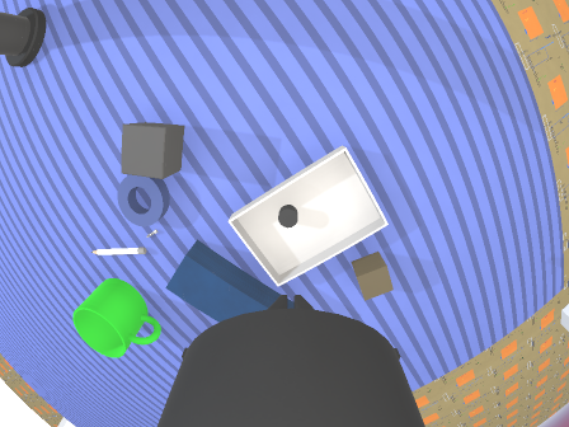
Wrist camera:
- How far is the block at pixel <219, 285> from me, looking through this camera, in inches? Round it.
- 12 in
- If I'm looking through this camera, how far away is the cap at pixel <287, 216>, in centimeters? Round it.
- 29 cm
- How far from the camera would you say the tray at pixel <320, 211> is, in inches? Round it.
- 12 in
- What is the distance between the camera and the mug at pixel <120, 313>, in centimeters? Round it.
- 31 cm
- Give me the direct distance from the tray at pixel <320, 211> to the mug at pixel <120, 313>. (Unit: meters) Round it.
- 0.28 m
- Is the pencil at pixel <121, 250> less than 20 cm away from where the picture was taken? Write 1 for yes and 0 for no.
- 0
